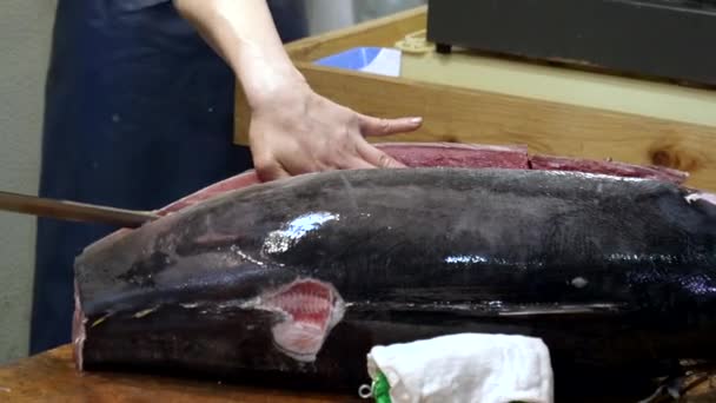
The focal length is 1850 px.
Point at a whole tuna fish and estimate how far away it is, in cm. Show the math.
Position in the image: (409, 271)
Opposite edges: (79, 290), (715, 257)
Size in the image = √((715 − 79)² + (290 − 257)²) = 637 px
Actual size ≈ 68.0 cm
Distance from the camera = focal length × actual size / size in the image = 1850 × 68.0 / 637 = 197.5 cm
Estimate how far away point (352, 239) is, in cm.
197.5
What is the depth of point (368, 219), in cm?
199.1
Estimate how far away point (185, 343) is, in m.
1.997
